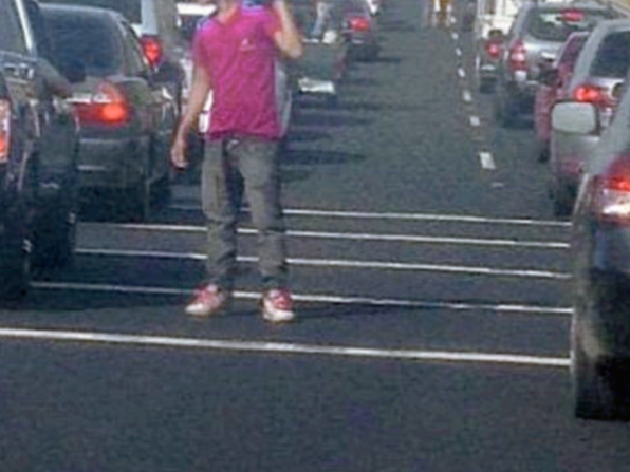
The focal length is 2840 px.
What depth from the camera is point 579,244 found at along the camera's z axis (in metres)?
11.5

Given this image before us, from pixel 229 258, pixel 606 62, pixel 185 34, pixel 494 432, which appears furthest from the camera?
pixel 185 34

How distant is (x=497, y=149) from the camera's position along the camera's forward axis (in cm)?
3310

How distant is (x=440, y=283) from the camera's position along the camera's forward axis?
17.6 metres

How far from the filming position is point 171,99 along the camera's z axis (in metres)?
23.5

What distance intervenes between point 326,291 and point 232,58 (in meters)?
2.32

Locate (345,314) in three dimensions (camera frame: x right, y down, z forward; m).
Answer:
(0.16, 0.42, 15.41)

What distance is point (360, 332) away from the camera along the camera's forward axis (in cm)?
1453

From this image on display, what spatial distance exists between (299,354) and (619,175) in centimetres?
288

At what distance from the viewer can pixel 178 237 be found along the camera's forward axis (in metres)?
20.3

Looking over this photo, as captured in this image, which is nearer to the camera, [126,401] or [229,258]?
[126,401]

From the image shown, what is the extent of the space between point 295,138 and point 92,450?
2363 cm

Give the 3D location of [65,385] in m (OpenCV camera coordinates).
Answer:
(-1.07, 0.64, 12.17)

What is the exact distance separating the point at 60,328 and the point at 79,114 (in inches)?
261

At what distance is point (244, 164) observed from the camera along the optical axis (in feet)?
48.8

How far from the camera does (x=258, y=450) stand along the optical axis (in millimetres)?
10694

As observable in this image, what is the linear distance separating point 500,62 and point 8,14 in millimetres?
22485

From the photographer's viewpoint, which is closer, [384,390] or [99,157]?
[384,390]

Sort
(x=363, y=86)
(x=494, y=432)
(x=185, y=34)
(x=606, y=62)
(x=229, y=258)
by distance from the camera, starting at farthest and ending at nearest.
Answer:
(x=363, y=86)
(x=185, y=34)
(x=606, y=62)
(x=229, y=258)
(x=494, y=432)

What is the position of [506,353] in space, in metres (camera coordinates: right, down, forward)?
(0.94, 0.58, 13.92)

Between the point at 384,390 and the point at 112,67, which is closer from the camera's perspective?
the point at 384,390

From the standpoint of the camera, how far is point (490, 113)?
40393mm

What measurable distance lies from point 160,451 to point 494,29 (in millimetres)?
36245
